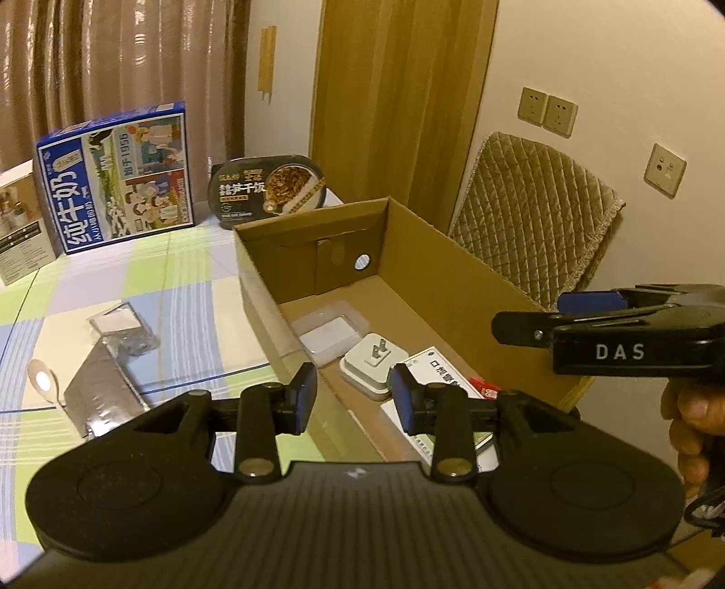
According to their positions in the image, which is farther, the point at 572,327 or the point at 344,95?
the point at 344,95

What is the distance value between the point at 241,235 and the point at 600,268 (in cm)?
75.5

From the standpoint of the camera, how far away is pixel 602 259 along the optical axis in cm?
63.1

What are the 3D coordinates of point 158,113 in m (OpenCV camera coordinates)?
(-0.315, -0.279, 0.421)

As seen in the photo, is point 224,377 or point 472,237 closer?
point 224,377

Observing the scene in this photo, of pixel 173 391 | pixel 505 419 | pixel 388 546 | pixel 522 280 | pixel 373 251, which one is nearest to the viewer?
pixel 388 546

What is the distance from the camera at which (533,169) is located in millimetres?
698

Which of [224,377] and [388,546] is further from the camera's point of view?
[224,377]

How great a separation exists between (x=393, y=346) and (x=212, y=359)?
208 mm

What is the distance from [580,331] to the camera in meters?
0.118

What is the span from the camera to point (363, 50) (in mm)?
602

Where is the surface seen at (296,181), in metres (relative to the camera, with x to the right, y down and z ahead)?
(-0.105, -0.187, 0.568)

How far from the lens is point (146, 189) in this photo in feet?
1.589

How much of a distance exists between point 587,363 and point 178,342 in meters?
0.405

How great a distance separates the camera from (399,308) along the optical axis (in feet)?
1.530

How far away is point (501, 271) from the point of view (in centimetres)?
82.7

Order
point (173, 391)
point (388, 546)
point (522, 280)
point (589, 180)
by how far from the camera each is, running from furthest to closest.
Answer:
point (522, 280) → point (589, 180) → point (173, 391) → point (388, 546)

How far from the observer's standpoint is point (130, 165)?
44.4 cm

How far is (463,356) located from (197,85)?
1.376m

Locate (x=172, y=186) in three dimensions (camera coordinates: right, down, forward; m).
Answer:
(-0.318, -0.176, 0.507)

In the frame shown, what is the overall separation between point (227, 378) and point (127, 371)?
0.129 meters

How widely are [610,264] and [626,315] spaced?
2.252 feet

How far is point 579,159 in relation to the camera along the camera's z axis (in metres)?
0.623
